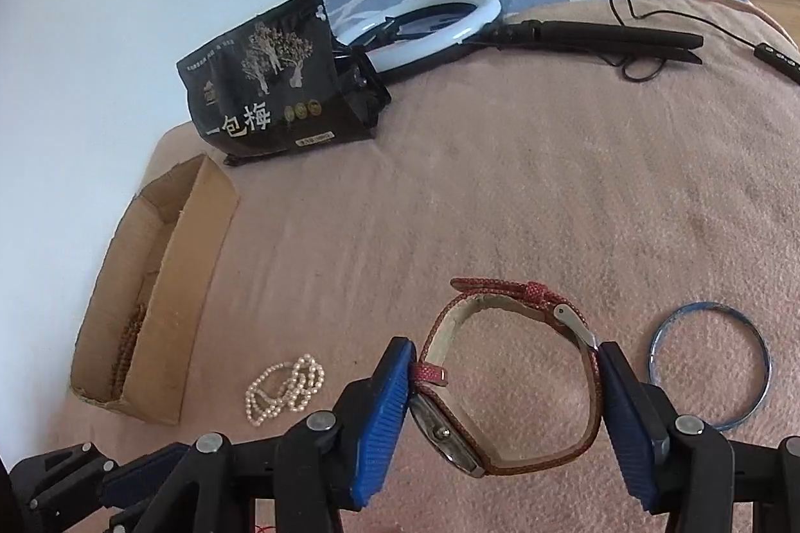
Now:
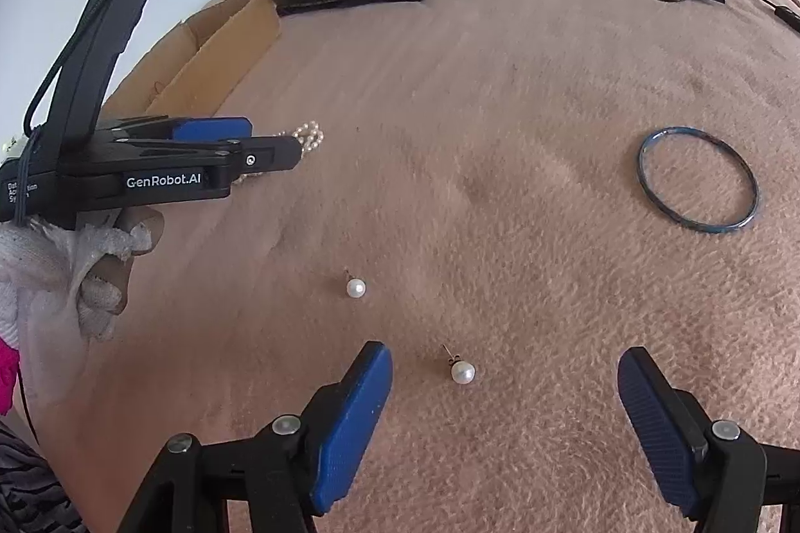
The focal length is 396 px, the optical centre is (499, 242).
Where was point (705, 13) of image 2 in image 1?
[684, 86]
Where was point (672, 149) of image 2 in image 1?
[681, 339]
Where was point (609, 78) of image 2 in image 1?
[603, 245]
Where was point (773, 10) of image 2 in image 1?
[753, 51]
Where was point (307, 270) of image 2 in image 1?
[361, 524]
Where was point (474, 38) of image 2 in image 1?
[444, 204]
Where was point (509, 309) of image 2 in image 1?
out of view
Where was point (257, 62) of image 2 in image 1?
[224, 243]
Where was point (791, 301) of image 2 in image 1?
out of view
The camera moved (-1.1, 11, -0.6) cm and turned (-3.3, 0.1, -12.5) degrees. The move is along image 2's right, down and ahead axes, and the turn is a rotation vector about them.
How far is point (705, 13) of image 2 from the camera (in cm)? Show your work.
Same point in image 1: (684, 86)
Lens distortion: too large to triangulate
Depth by eye ≈ 29.9 cm
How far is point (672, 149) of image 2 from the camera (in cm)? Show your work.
Same point in image 1: (681, 339)
Lens distortion: too large to triangulate
Depth by eye ≈ 19.8 cm
